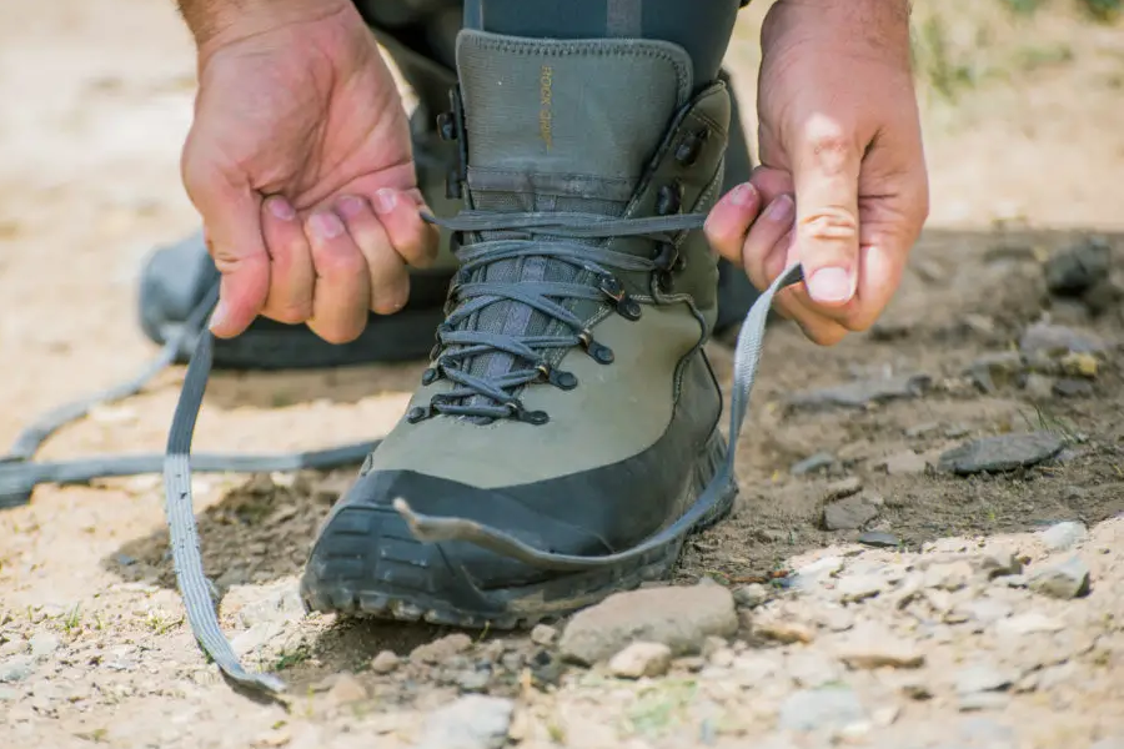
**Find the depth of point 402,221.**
about 73.0 centimetres

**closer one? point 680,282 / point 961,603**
point 961,603

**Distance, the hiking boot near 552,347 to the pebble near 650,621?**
about 10.9 centimetres

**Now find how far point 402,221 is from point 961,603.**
about 25.7 centimetres

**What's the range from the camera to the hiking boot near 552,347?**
about 64.8 centimetres

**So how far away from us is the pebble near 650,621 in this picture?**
about 58.2 centimetres

